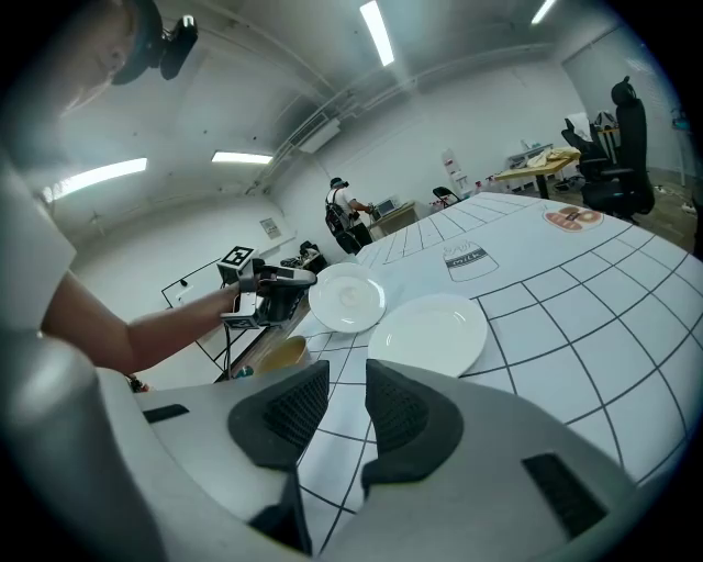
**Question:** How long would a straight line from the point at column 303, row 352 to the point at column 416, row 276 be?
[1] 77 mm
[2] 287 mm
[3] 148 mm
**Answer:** [2]

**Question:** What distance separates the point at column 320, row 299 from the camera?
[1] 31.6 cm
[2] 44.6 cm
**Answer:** [1]

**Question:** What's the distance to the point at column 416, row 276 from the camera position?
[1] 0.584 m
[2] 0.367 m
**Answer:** [2]

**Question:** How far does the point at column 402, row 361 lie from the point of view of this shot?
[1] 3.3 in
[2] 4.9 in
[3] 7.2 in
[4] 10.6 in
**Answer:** [3]

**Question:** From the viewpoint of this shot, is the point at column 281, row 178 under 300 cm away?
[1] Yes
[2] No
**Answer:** [2]

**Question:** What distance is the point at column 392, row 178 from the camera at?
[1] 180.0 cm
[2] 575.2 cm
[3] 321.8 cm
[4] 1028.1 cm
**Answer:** [3]

